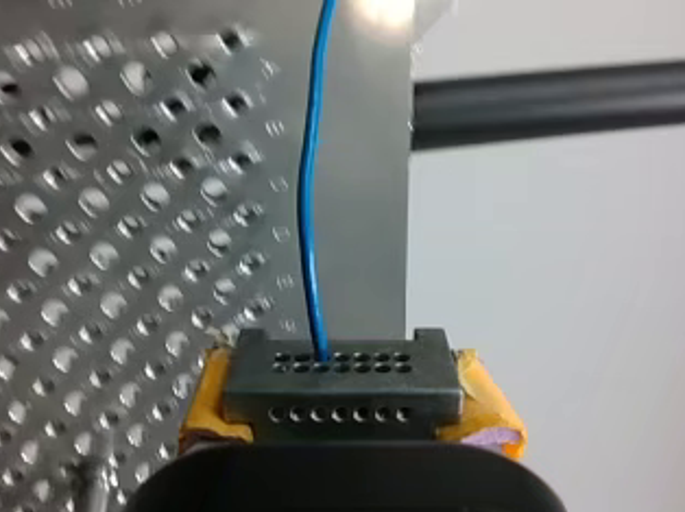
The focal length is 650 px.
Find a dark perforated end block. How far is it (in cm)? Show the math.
Location: (382, 393)
Opposite edges: (225, 384), (459, 384)
Apparent size = 459 - 225 = 234 px
Physical size ≈ 4.1 cm
Distance = focal length · physical size / apparent size = 650 · 4.1 / 234 = 11.4 cm
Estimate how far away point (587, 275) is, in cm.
108.6
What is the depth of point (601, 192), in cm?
101.6
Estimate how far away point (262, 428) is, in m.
0.115
